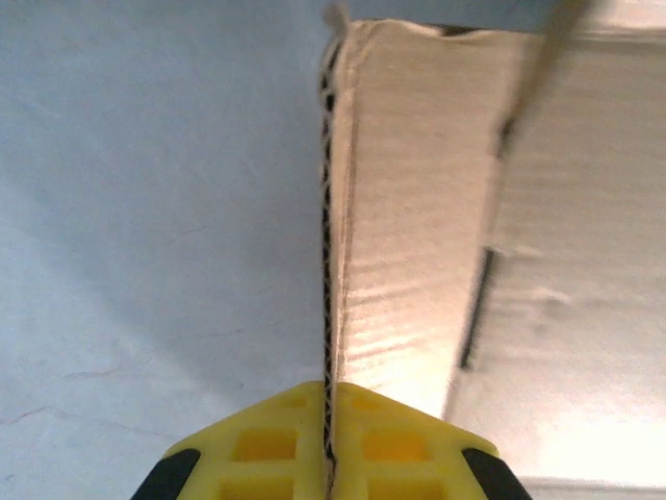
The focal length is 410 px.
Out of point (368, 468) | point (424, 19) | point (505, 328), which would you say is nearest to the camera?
point (368, 468)

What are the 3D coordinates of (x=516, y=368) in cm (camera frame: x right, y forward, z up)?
(6.2, 13.2, -3.8)

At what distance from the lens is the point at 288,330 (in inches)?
5.15

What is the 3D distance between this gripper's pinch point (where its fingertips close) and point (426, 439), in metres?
0.031

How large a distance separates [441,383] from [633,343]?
6.2cm

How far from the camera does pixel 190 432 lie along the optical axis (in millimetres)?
141

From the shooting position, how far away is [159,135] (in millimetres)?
116

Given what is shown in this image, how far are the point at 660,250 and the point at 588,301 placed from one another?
0.082 feet

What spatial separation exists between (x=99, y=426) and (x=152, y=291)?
56 mm

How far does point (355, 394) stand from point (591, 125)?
9.7 centimetres

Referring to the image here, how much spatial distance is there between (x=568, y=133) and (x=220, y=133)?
0.097 meters

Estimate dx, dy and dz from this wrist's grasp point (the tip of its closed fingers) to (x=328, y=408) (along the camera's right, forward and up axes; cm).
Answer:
(-0.1, -1.6, 0.6)

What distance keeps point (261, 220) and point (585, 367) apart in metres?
0.114

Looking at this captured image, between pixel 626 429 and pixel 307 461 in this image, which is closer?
pixel 307 461

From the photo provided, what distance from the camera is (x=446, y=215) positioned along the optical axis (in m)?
0.118

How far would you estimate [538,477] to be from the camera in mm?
144

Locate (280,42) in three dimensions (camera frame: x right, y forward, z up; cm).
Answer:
(-1.3, 10.9, 5.6)

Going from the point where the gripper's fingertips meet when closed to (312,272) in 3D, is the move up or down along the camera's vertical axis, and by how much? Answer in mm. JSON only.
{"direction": "up", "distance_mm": 29}

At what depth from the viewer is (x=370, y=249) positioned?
4.71 inches

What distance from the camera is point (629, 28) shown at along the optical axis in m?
0.106

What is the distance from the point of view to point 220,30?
0.108m

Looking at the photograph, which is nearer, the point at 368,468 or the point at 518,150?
the point at 368,468

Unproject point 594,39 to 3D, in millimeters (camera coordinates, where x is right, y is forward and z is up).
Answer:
(71, 107, 56)

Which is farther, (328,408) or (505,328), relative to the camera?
(505,328)

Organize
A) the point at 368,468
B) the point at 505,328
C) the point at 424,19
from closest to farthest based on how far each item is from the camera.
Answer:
1. the point at 368,468
2. the point at 424,19
3. the point at 505,328

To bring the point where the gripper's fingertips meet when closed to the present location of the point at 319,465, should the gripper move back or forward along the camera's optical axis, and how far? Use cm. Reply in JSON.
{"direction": "back", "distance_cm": 3.3}

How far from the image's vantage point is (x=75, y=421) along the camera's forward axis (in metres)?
0.141
